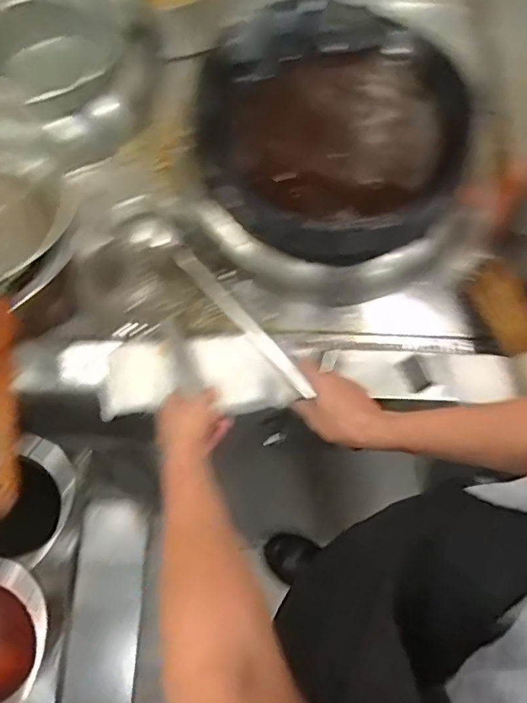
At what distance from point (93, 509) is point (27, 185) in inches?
32.60

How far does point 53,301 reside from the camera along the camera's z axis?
0.81m

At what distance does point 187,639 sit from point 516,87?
126.3 cm

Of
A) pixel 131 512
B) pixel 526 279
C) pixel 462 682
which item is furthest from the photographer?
pixel 131 512

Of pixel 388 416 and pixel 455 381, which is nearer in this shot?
pixel 388 416

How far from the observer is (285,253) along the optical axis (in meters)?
0.84

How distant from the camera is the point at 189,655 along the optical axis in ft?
1.09

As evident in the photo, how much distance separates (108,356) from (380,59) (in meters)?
0.68

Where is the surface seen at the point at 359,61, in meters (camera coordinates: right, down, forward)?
(0.169, -0.511, 0.893)

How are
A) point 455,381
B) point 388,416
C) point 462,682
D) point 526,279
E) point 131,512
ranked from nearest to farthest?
point 462,682, point 388,416, point 455,381, point 526,279, point 131,512

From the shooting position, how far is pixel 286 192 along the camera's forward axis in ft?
2.69

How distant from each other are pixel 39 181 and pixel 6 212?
0.07 m

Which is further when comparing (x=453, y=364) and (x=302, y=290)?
(x=302, y=290)

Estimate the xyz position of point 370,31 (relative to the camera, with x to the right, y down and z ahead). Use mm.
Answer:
(177, -533, 844)

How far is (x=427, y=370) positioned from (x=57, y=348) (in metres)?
0.59

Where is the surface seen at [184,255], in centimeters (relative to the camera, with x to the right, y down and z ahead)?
(-11.9, -14.5, 76.8)

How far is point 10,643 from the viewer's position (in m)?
0.64

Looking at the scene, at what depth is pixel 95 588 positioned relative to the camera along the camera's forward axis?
4.177 feet

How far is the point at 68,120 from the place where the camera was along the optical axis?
955mm

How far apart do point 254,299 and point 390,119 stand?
395 mm

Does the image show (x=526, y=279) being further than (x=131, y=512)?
No

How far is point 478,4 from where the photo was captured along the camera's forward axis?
1145 mm

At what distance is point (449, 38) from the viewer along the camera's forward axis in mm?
1062
